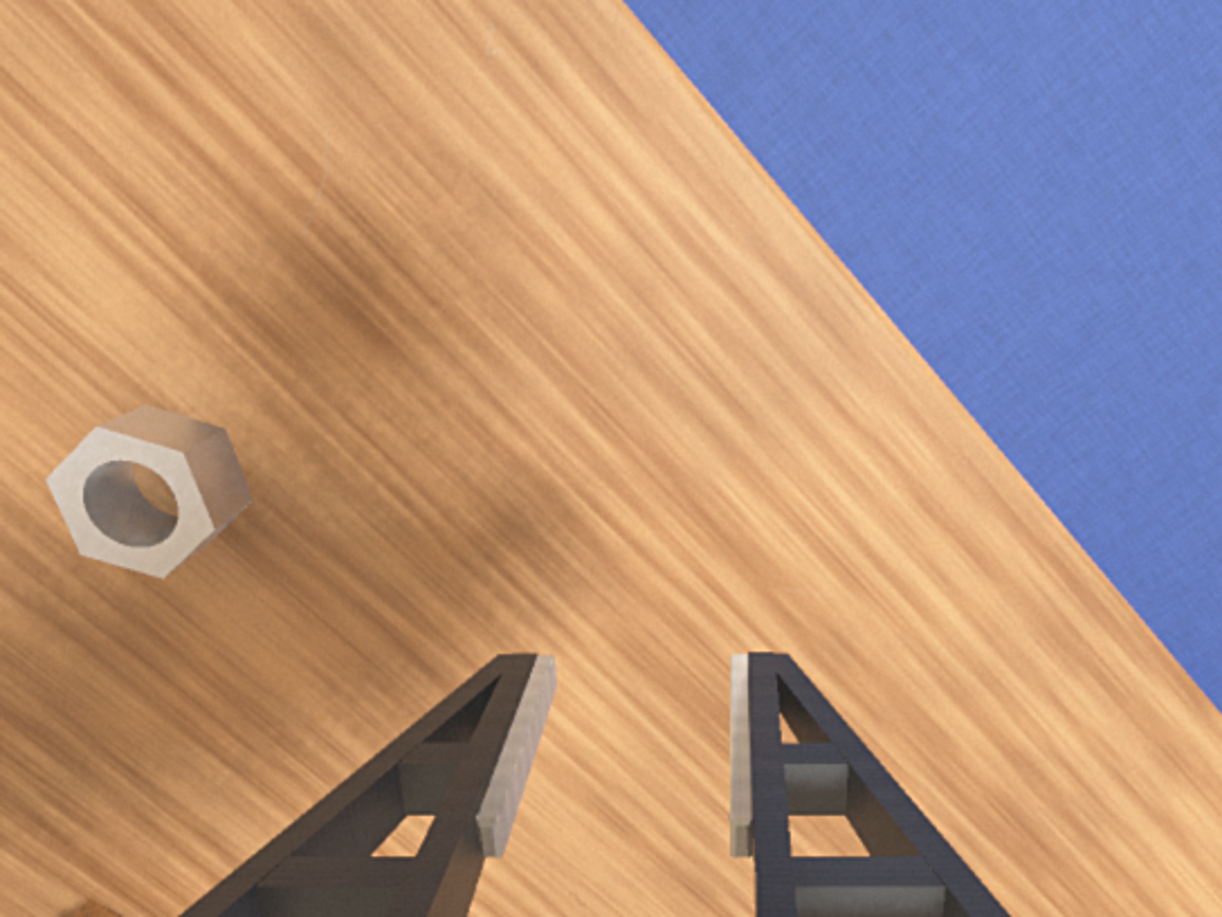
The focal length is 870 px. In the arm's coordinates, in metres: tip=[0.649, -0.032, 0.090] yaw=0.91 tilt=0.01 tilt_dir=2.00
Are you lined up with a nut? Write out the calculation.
Nut: at (126, 513)
Spot straight below the gripper: (688, 388)
Offset right in the picture ~ -0.132 m
Offset up in the picture ~ -0.026 m
Picture right, in the arm's axes = (cos(yaw), sin(yaw)) = (cos(0.91), sin(0.91)) = (0.614, 0.790)
Picture up, in the arm's axes = (-sin(yaw), cos(yaw)) = (-0.790, 0.614)
Move = offset right * picture right + offset up * picture up = -0.132 * (0.614, 0.790) + (-0.026) * (-0.790, 0.614) = (-0.061, -0.120) m
Goal = tip + move = (0.649, -0.032) + (-0.061, -0.120) = (0.588, -0.152) m
Length of the move = sqrt((-0.061)**2 + (-0.120)**2) = 0.135 m
Lined up (within 0.02 m)? 0.135 >= 0.02, so no
